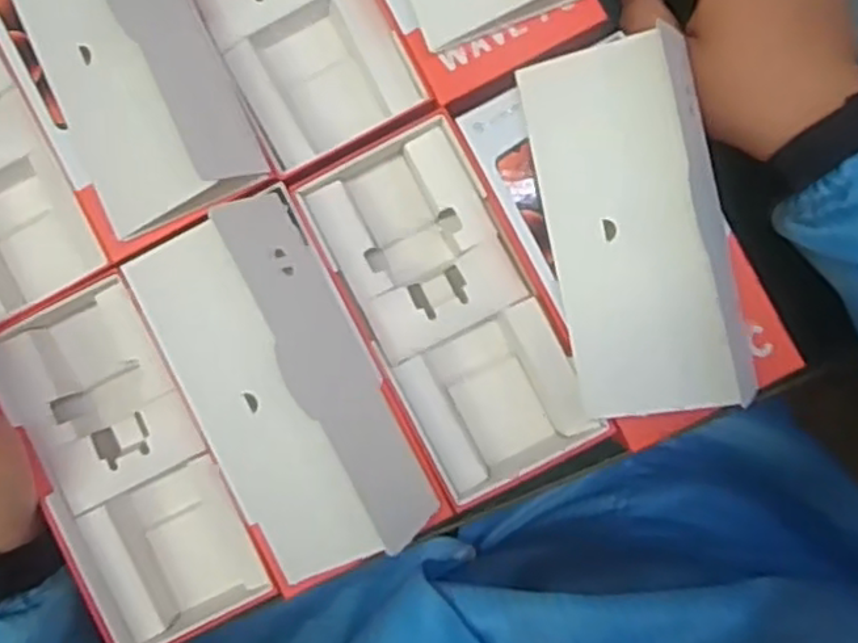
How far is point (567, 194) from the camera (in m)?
0.35
